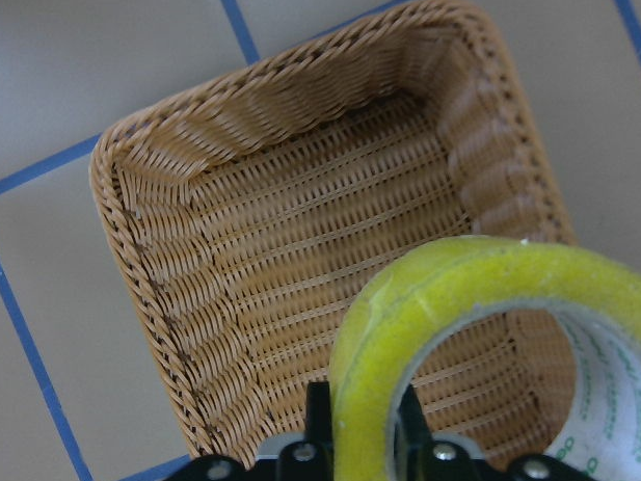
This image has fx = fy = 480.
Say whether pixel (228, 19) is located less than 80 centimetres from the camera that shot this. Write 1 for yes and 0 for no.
1
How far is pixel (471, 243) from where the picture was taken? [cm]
14.7 centimetres
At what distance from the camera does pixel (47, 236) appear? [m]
0.357 metres
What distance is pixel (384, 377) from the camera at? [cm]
13.1 centimetres
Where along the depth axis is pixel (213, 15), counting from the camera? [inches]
13.3 inches
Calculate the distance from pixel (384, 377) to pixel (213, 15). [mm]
300 millimetres
